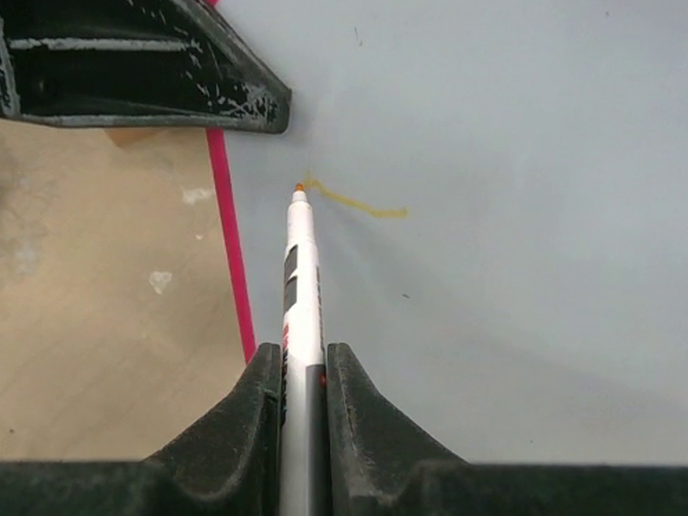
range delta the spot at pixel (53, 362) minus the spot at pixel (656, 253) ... 19 centimeters
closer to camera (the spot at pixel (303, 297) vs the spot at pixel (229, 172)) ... the spot at pixel (303, 297)
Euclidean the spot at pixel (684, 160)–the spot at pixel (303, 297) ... 13 centimeters
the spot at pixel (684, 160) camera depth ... 20 centimeters
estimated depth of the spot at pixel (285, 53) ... 19 centimeters
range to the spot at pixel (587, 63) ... 18 centimeters
